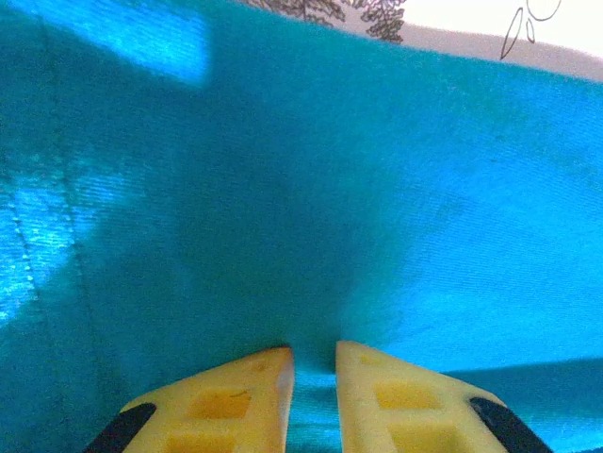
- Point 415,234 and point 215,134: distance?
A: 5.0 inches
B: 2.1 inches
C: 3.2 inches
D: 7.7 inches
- B
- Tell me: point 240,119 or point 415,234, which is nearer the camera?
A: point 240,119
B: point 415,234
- A
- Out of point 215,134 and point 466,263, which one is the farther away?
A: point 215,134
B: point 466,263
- B
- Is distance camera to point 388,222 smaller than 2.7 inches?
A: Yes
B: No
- B
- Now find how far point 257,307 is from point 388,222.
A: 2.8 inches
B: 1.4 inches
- B
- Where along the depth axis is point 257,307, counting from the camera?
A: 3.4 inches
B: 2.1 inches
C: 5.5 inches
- A
